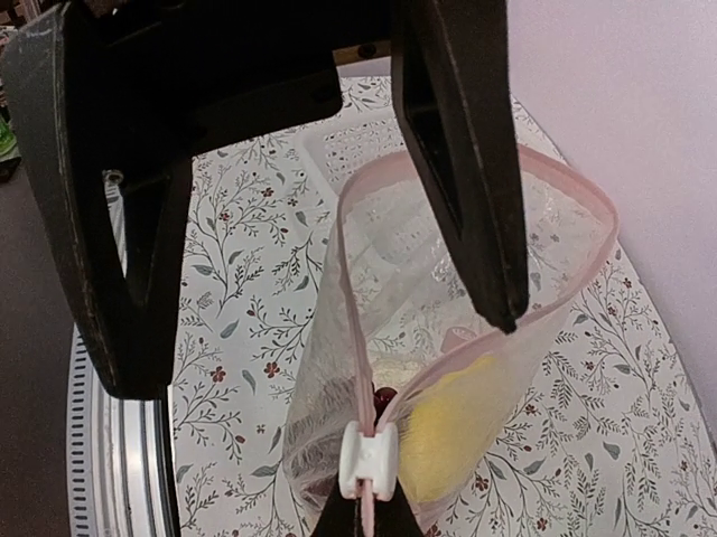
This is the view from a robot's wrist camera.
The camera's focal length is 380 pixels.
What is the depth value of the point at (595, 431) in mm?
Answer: approx. 379 millimeters
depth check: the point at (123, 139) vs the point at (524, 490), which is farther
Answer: the point at (524, 490)
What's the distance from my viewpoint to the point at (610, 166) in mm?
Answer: approx. 565 millimeters
